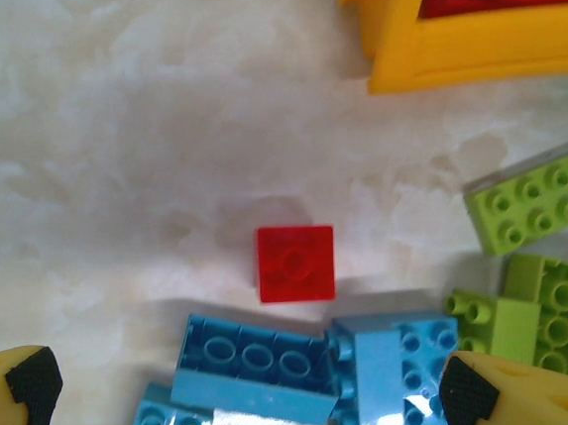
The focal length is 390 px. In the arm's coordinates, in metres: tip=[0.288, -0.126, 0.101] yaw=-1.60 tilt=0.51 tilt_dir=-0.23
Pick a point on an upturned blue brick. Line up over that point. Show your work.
Upturned blue brick: pixel (262, 367)
Where the gripper would land: (226, 307)
Offset right in the picture ≈ 0.014 m
Offset up in the picture ≈ -0.021 m
Picture right, in the arm's axes = (cos(yaw), sin(yaw)) = (cos(-1.60), sin(-1.60)) = (-0.029, -1.000)
Picture up, in the arm's axes = (-sin(yaw), cos(yaw)) = (1.000, -0.029)
Move = offset right × picture right + offset up × picture up = 0.014 × (-0.029, -1.000) + (-0.021) × (1.000, -0.029) = (-0.021, -0.013) m
Goal = tip + move = (0.288, -0.126) + (-0.021, -0.013) = (0.267, -0.139) m
Distance to move = √((-0.021)² + (-0.013)²) = 0.025 m
Lined up already (within 0.02 m)? 0.025 ≥ 0.02, so no
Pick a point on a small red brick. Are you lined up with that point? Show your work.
Small red brick: pixel (295, 264)
Where the gripper would land: (226, 307)
Offset right in the picture ≈ 0.027 m
Offset up in the picture ≈ 0.022 m
Picture right, in the arm's axes = (cos(yaw), sin(yaw)) = (cos(-1.60), sin(-1.60)) = (-0.029, -1.000)
Picture up, in the arm's axes = (-sin(yaw), cos(yaw)) = (1.000, -0.029)
Move = offset right × picture right + offset up × picture up = 0.027 × (-0.029, -1.000) + 0.022 × (1.000, -0.029) = (0.021, -0.028) m
Goal = tip + move = (0.288, -0.126) + (0.021, -0.028) = (0.309, -0.154) m
Distance to move = √(0.021² + (-0.028)²) = 0.035 m
Lined up (within 0.02 m)? 0.035 ≥ 0.02, so no
